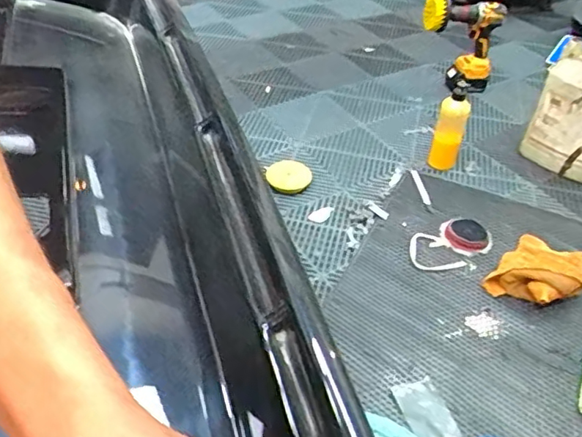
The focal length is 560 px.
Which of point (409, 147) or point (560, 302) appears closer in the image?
point (560, 302)

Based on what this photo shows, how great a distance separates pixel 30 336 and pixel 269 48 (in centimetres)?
168.0

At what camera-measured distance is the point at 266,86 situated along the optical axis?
159.1 centimetres

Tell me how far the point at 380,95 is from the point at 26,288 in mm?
1459

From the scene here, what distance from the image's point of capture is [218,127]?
547mm

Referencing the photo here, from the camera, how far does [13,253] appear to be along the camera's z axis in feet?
0.737

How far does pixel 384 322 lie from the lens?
3.183 ft

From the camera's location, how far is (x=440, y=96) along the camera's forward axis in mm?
1569

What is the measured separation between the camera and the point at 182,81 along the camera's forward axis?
2.134ft

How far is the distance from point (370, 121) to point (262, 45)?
0.494 m

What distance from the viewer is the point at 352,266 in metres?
1.090

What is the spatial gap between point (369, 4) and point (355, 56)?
60.3 centimetres

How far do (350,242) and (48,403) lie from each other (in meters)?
0.936

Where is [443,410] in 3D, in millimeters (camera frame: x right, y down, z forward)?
(230, 292, 843)

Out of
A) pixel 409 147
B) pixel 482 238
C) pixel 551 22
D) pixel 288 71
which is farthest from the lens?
pixel 551 22

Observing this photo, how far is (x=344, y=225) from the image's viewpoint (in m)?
1.165

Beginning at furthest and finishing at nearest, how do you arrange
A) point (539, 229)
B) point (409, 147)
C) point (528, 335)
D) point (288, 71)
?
point (288, 71) > point (409, 147) > point (539, 229) > point (528, 335)

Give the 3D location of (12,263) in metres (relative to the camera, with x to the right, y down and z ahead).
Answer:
(-0.111, 0.018, 0.222)

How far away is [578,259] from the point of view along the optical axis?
99.1 centimetres

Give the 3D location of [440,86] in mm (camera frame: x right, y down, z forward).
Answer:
(429, -381, 1601)

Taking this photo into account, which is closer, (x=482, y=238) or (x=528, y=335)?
(x=528, y=335)

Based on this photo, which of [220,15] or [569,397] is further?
[220,15]

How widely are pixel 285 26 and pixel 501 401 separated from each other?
162.6cm
